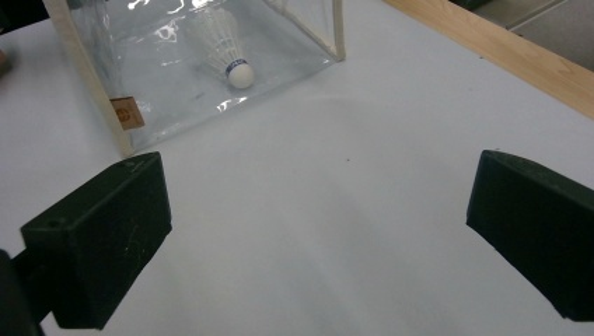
Please give distance of pixel (446, 163) from pixel (366, 188).
A) 131 mm B) 74 mm

B

Who's closer to the camera, pixel (262, 300) or pixel (454, 150)?
A) pixel (454, 150) B) pixel (262, 300)

B

What's the depth to pixel (563, 101)?
A) 312 mm B) 1282 mm C) 633 mm D) 2599 mm

A

From pixel (486, 115), how far is pixel (563, 101)?
A) 103 mm B) 875 mm C) 211 mm D) 429 mm

A

Can you see whether pixel (486, 115) or pixel (413, 212) is farther from the camera?
A) pixel (486, 115) B) pixel (413, 212)

A

How far apart are pixel (262, 300) and pixel (454, 150) in real space, point to point?
A) 385 mm B) 201 mm C) 738 mm

B

What is the distance between the camera and pixel (446, 163)?
A) 145 mm B) 258 mm

B

